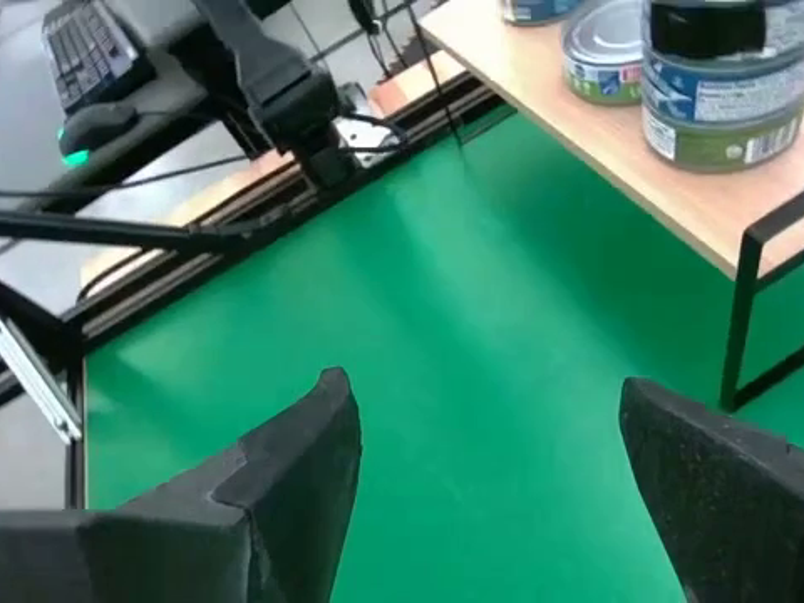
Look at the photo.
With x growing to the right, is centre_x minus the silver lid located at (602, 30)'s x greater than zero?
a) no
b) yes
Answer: a
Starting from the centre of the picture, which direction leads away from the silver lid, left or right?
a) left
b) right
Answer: a
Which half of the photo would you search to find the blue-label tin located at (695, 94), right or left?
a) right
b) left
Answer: a
